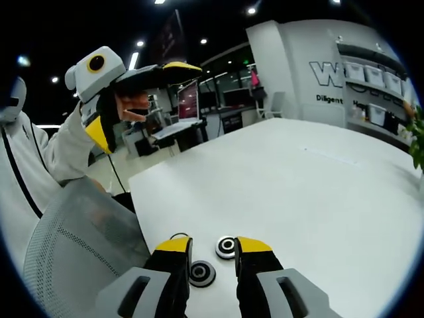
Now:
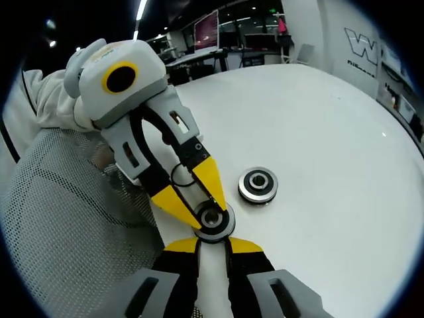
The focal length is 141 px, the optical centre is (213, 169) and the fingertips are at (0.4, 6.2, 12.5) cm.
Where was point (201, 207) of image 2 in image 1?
[192, 265]
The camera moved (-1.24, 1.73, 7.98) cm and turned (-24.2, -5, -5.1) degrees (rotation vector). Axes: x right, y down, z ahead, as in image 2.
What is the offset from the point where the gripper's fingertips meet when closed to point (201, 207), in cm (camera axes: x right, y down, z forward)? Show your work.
Match in image 1: (192, 265)
Lens distortion: too large to triangulate
Depth by eye ~ 13.2 cm
Right of the camera ~ -1.2 cm
Down from the camera ~ 3.7 cm
Offset = (right, down, depth) - fingertips = (-1.2, 3.7, 13.2) - (0.4, 6.2, 12.5) = (-1.6, -2.5, 0.7) cm
Between the fingers? no
